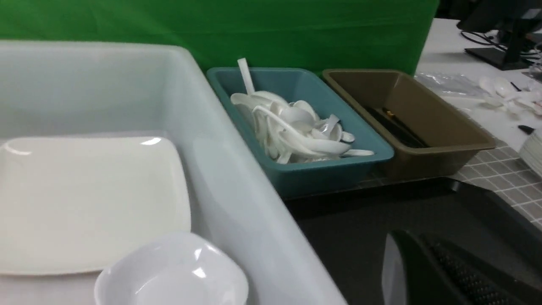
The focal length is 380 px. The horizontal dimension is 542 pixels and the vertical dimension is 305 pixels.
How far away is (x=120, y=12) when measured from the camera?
583mm

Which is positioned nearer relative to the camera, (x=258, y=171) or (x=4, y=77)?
(x=258, y=171)

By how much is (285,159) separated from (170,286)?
0.836 ft

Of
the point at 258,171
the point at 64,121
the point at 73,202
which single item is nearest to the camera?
the point at 258,171

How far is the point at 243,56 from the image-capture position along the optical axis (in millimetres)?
717

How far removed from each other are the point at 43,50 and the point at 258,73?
354mm

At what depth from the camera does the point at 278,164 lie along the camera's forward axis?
511 millimetres

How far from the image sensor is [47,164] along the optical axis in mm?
542

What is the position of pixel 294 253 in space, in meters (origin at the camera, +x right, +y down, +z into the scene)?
(0.019, 0.082, 0.325)

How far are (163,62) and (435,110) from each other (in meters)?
0.553

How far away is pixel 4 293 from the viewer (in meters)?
0.385

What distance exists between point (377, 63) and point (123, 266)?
689 mm

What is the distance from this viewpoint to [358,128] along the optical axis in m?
0.653

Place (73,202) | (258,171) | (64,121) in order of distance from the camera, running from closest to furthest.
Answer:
(258,171)
(73,202)
(64,121)

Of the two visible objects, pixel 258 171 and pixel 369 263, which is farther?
pixel 369 263

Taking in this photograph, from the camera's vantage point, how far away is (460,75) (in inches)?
47.43

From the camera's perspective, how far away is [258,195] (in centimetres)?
37.7

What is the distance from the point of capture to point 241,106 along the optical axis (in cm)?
66.6

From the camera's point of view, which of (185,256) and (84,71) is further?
(84,71)

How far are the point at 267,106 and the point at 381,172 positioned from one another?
0.796 feet

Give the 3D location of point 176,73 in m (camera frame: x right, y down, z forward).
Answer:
(-0.149, -0.131, 0.596)

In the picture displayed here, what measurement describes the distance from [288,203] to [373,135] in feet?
0.611

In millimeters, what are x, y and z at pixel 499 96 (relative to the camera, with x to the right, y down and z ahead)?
(657, -176, 1112)
